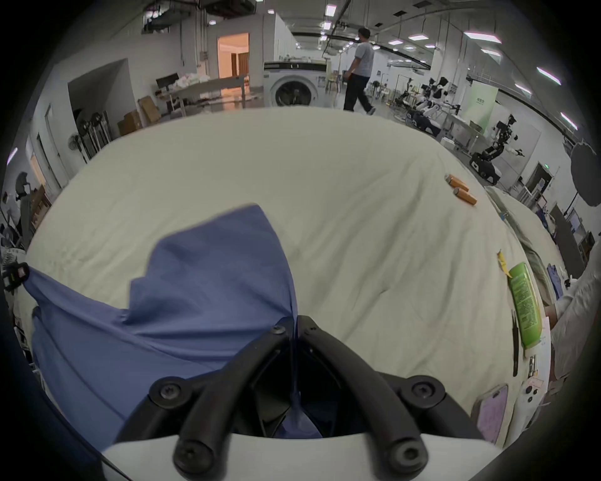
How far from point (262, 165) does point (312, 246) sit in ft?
0.62

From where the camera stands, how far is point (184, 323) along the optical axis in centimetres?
16.1

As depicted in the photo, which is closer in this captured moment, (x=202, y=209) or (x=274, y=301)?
(x=274, y=301)

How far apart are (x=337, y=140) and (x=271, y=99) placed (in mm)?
1512

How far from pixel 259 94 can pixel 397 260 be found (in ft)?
18.99

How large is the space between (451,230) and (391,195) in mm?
124

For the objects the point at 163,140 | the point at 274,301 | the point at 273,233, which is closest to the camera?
the point at 274,301

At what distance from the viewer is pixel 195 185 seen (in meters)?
0.26

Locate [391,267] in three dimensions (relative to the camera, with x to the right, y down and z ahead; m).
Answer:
(0.103, 0.030, 0.183)

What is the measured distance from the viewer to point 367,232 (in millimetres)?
211

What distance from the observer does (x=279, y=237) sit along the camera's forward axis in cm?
20.2

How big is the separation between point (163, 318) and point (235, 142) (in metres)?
0.38

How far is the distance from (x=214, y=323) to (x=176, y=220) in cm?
15.1

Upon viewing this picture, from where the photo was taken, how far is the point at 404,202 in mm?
255

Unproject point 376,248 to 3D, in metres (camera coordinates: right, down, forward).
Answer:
(0.089, 0.009, 0.197)

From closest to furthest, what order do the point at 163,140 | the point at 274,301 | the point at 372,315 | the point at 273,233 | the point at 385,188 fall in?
the point at 372,315
the point at 274,301
the point at 273,233
the point at 385,188
the point at 163,140

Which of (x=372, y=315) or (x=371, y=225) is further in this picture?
(x=371, y=225)

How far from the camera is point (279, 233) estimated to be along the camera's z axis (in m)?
0.20

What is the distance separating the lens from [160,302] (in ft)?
0.55

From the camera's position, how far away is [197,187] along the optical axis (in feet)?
0.84

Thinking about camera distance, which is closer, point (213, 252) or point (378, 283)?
point (378, 283)

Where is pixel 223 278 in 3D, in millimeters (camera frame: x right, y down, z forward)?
(-94, 46, 201)

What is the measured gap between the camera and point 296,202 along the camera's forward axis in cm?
23.7
